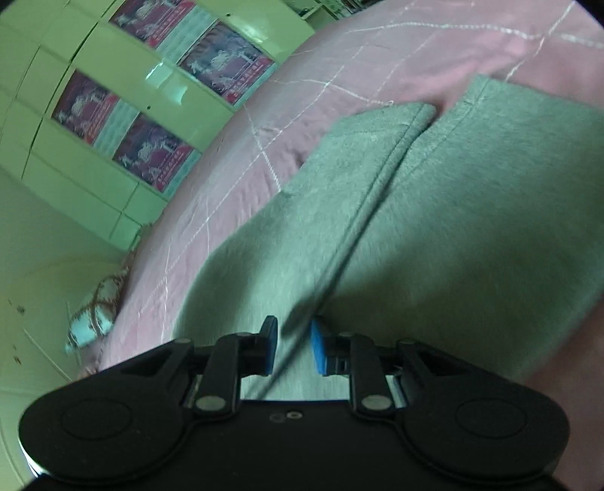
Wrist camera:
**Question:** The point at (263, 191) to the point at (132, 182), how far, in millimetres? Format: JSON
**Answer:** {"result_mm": 1756}

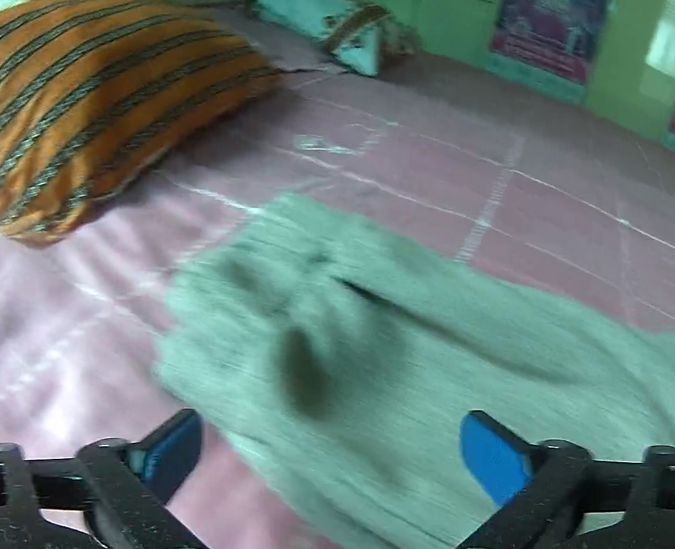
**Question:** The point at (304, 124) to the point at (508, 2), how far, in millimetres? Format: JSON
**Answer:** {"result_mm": 1481}

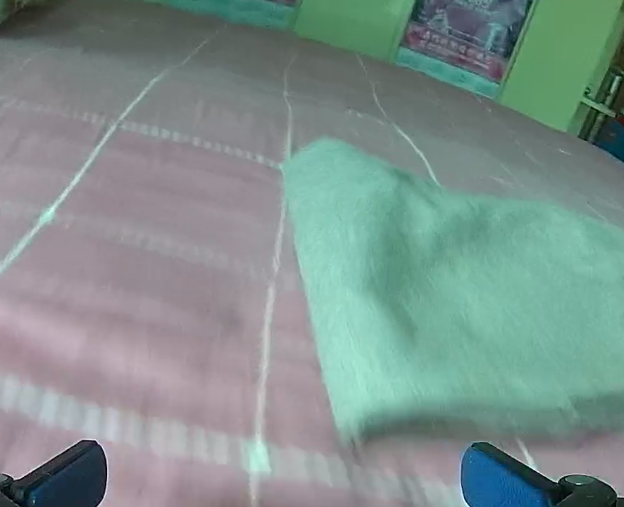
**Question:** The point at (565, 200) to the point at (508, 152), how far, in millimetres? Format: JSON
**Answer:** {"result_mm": 152}

